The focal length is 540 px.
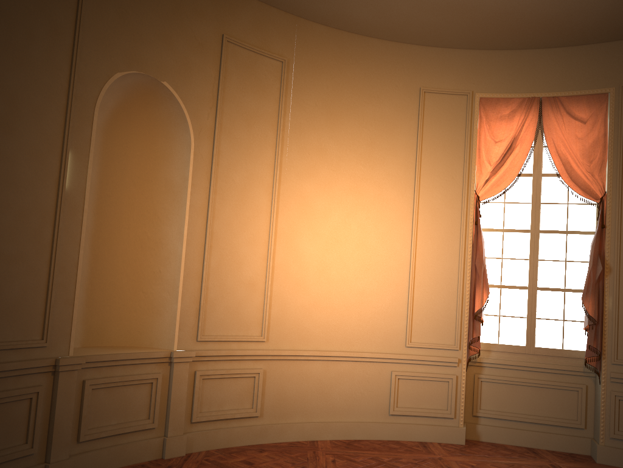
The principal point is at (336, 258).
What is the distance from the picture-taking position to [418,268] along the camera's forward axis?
5784mm

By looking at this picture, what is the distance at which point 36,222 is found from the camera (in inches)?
141

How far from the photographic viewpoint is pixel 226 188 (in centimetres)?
501

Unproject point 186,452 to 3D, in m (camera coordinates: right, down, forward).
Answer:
(-1.30, 1.68, 4.68)

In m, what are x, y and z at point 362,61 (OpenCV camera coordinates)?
(0.28, -2.12, 5.80)

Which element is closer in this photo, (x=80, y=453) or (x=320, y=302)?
(x=80, y=453)

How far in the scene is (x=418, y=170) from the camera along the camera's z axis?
584 centimetres

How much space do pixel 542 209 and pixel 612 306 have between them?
4.07 ft

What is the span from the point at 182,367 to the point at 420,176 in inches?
123

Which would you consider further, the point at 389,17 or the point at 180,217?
the point at 389,17

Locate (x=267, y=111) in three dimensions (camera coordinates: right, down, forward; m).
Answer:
(-0.68, -1.44, 5.30)

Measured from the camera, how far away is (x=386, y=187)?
5788mm

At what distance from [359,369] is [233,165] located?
242 centimetres

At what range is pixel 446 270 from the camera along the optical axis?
5.79m

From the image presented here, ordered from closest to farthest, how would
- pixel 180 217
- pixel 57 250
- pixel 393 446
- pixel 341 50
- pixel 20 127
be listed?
pixel 20 127
pixel 57 250
pixel 180 217
pixel 393 446
pixel 341 50

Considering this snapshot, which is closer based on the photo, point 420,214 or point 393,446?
point 393,446

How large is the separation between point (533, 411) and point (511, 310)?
1.08m

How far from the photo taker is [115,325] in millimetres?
4661

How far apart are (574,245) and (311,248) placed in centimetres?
281

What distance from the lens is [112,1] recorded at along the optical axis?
13.5 ft

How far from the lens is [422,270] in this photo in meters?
5.78

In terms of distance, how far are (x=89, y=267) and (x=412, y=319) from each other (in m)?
3.17

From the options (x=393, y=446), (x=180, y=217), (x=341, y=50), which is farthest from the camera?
(x=341, y=50)
